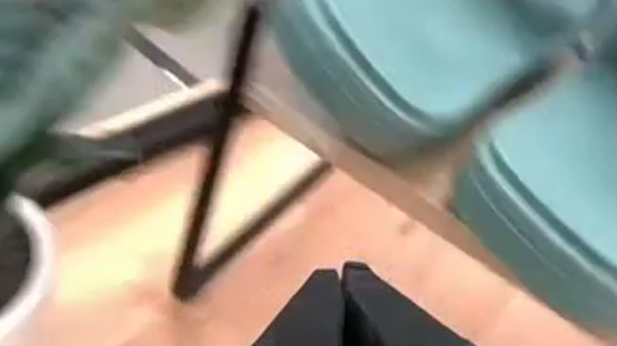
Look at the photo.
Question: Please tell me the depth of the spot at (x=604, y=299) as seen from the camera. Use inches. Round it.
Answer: 8 in.

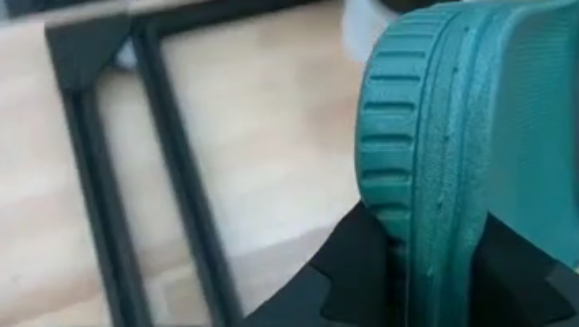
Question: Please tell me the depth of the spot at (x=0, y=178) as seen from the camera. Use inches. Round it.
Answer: 15 in.

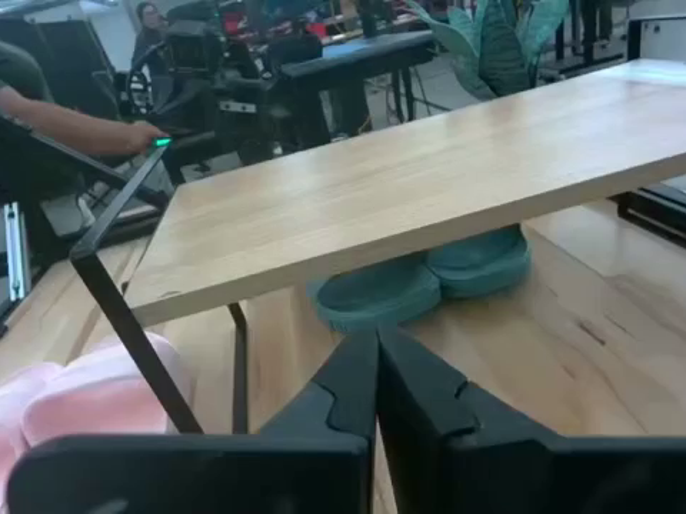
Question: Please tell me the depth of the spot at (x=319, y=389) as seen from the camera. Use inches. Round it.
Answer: 3 in.

